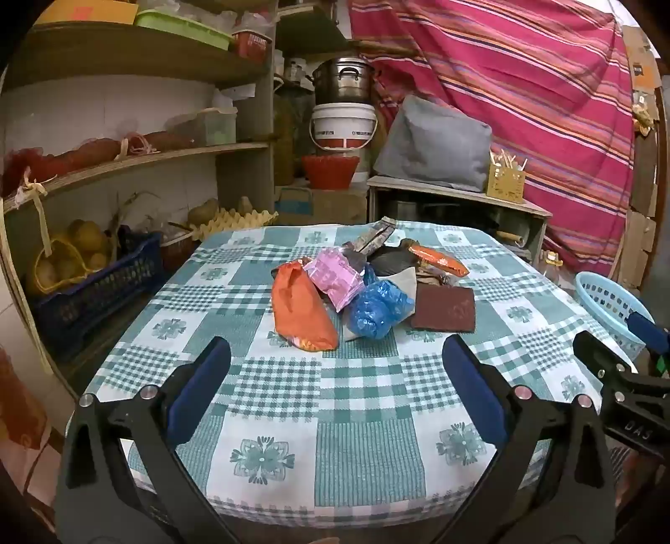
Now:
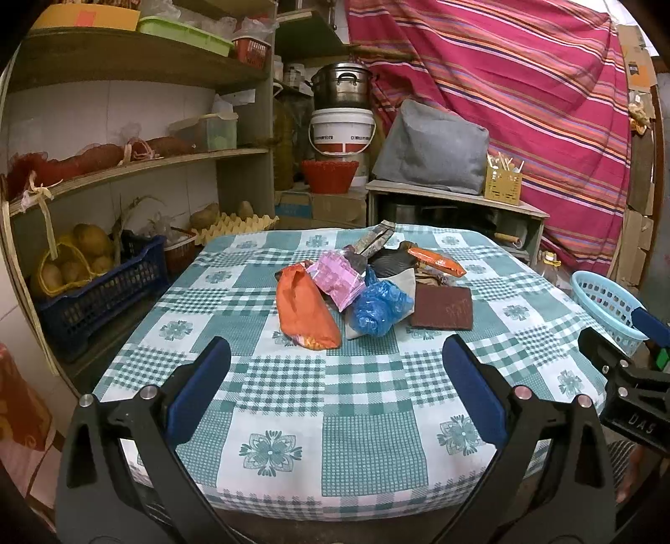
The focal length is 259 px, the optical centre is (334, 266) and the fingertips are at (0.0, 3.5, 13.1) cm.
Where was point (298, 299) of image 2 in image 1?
[294, 298]
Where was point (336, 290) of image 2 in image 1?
[333, 289]
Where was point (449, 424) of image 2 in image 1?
[449, 433]
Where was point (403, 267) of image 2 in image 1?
[403, 266]
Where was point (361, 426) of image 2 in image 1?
[357, 433]
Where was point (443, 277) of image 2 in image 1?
[445, 276]
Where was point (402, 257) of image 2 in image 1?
[403, 255]
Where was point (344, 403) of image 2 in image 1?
[340, 409]
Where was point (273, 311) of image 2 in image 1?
[268, 310]
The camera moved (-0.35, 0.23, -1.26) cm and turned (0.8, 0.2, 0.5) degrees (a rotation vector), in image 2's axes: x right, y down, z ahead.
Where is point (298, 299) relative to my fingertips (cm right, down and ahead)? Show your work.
Same point in image 1: (294, 298)
Lens distortion: small
With the camera's turn undone = (294, 298) rotated by (-0.8, -0.2, -0.5) degrees = (293, 302)
Disparity in x = 293 - 298 = -5 px, too small to triangulate
Estimated depth: about 33.4 cm
Right of the camera: about -4.8 cm
Down from the camera: about 4.3 cm
Offset = (right, down, depth) - fingertips = (-4.8, 4.3, 33.4) - (0.0, 3.5, 13.1) = (-4.8, 0.8, 20.3) cm
Is that point where the fingertips would close? no
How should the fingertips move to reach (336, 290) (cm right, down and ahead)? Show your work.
Same point in image 1: (333, 289)
Lens distortion: small
With the camera's turn undone = (333, 289) rotated by (-0.8, -0.2, -0.5) degrees = (332, 293)
Disparity in x = 332 - 336 = -4 px, too small to triangulate
Estimated depth: about 31.5 cm
Right of the camera = (x - centre x) * depth / focal length = (336 - 334) * 31.5 / 259 = 0.2 cm
Down from the camera = (y - centre y) * depth / focal length = (290 - 266) * 31.5 / 259 = 2.9 cm
Offset = (right, down, depth) - fingertips = (0.2, 2.9, 31.5) - (0.0, 3.5, 13.1) = (0.2, -0.6, 18.4) cm
Is that point where the fingertips would close? no
